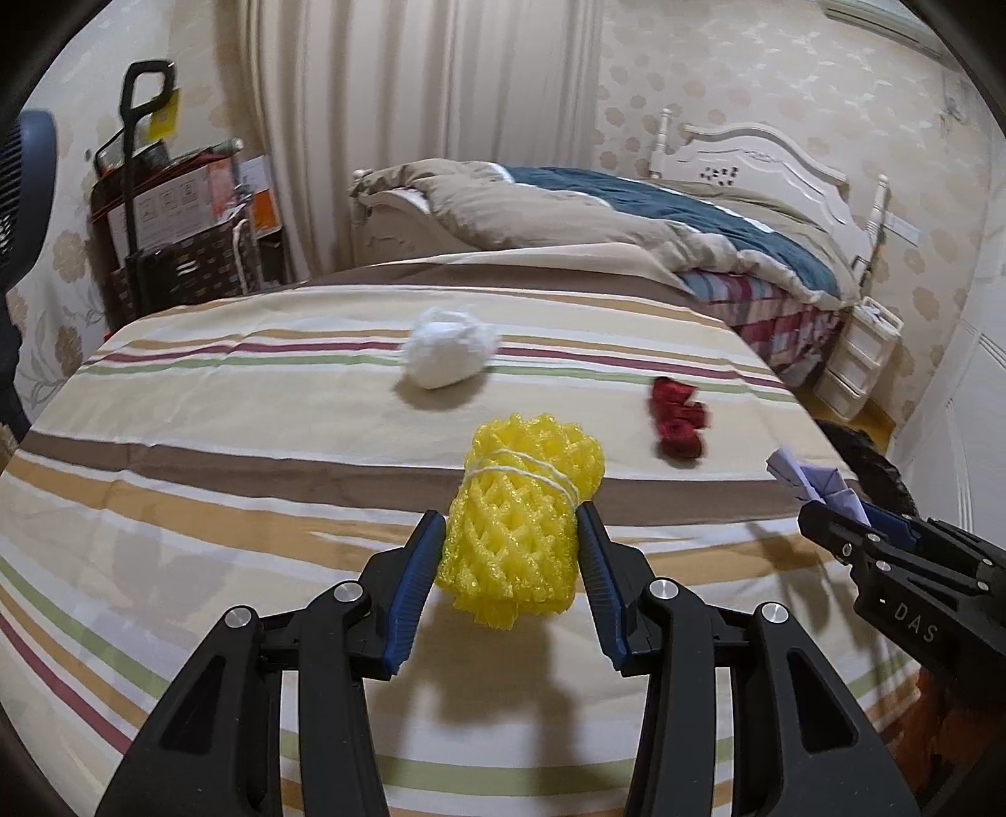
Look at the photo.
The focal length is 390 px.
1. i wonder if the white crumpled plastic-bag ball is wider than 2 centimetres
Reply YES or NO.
YES
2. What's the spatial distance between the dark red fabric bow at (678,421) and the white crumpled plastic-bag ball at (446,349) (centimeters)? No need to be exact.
14 centimetres
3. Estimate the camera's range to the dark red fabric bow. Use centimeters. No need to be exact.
21 centimetres
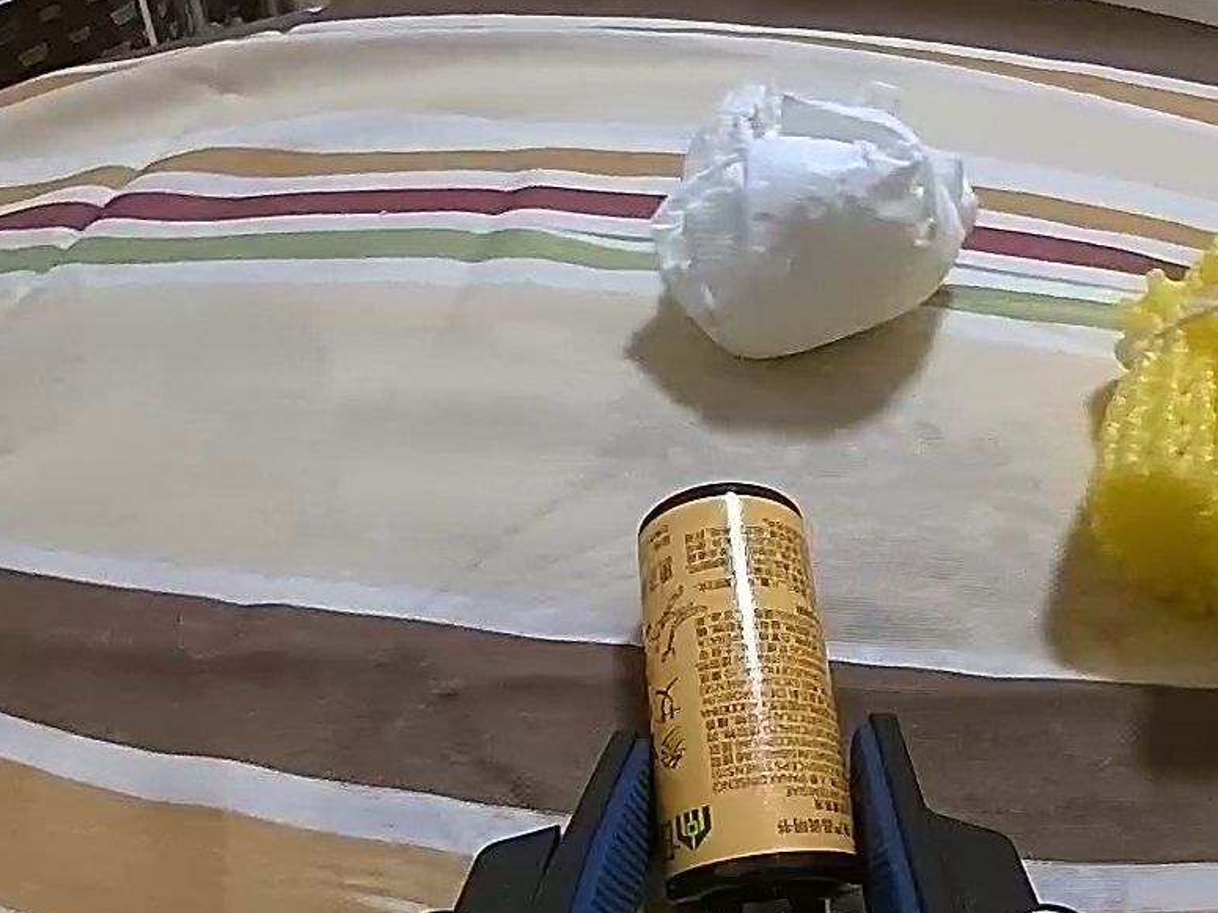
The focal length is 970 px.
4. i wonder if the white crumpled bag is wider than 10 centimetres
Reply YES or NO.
NO
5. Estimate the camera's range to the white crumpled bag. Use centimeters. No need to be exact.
16 centimetres
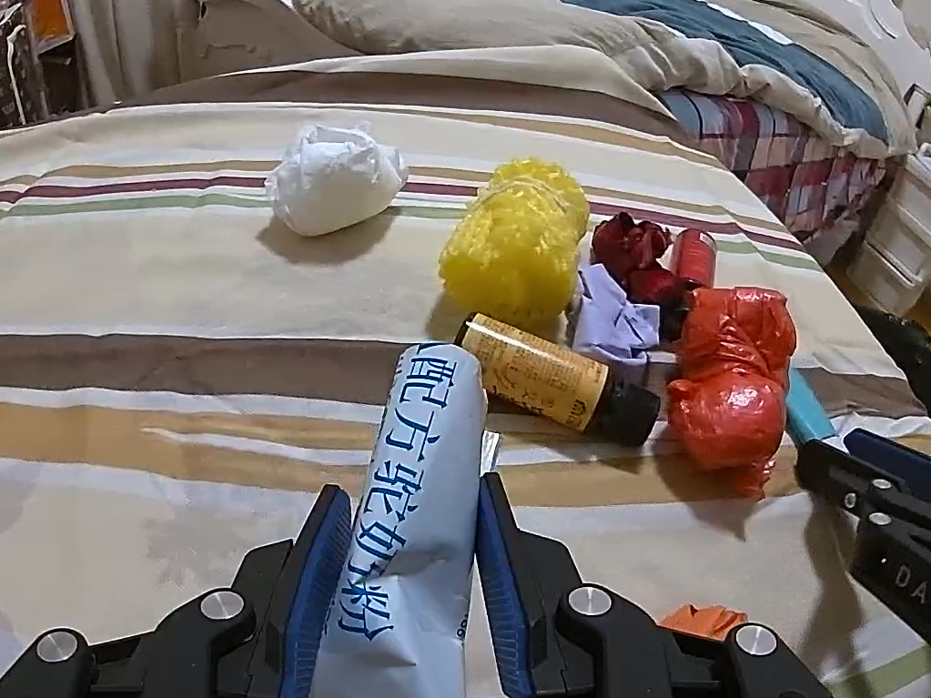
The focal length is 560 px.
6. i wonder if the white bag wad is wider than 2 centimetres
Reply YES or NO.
YES
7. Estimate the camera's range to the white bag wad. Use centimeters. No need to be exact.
22 centimetres
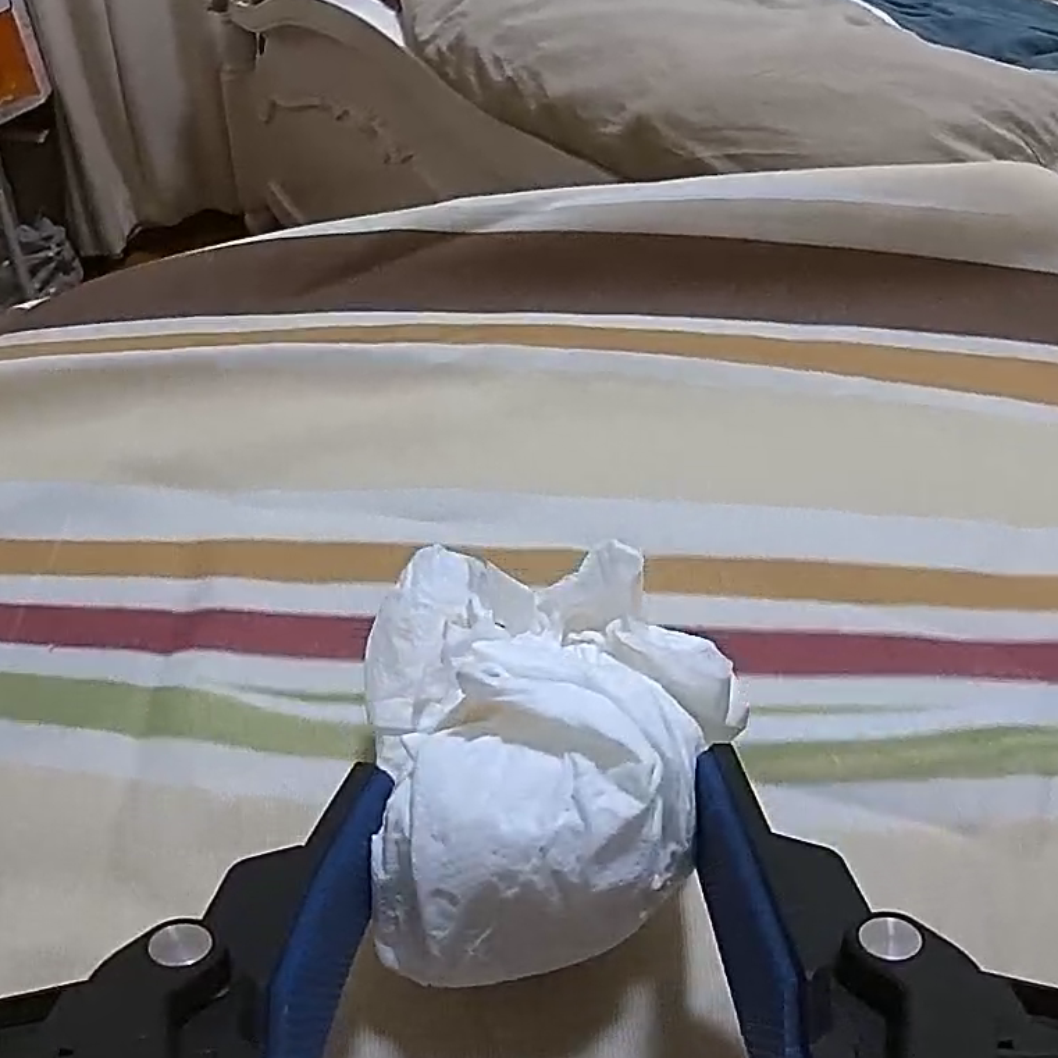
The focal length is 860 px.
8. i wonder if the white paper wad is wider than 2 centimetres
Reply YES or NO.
YES
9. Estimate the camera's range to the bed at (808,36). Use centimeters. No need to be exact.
38 centimetres
